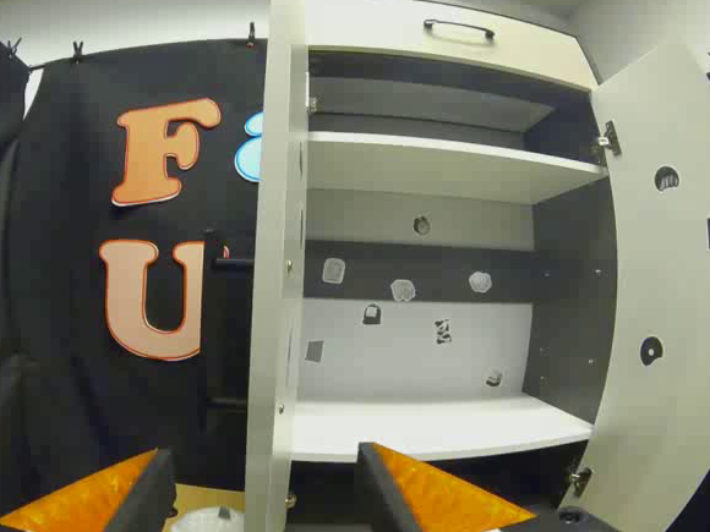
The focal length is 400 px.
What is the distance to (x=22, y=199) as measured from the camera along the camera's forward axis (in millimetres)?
859

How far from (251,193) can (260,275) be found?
2.689 feet

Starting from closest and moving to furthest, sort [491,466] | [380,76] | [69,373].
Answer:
[380,76]
[491,466]
[69,373]

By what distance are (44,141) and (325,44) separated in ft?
3.29

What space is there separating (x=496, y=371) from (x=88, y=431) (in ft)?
3.84

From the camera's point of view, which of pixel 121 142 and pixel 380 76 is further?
pixel 121 142

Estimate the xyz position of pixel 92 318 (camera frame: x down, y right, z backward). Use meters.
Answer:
(0.169, -0.725, -0.908)

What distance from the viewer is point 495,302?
871mm

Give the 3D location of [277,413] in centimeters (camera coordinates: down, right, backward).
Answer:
(10.8, -4.6, -23.1)

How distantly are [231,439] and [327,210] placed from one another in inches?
28.76

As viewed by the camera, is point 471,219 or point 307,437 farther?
point 471,219

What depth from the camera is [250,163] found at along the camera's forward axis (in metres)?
0.99

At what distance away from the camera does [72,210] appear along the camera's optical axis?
91.4cm

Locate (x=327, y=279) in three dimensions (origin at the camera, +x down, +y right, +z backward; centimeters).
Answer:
(3.3, -5.8, -83.4)

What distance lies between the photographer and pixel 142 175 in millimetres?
951

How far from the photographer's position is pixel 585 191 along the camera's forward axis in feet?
2.15

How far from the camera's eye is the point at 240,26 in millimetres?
1121

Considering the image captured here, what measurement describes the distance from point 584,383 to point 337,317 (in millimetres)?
537

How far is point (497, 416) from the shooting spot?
2.136 ft

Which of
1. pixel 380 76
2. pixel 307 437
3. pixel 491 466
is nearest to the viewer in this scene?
pixel 307 437

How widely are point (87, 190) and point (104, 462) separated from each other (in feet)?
3.23

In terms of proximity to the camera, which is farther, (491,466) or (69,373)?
(69,373)

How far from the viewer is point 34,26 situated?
0.91m
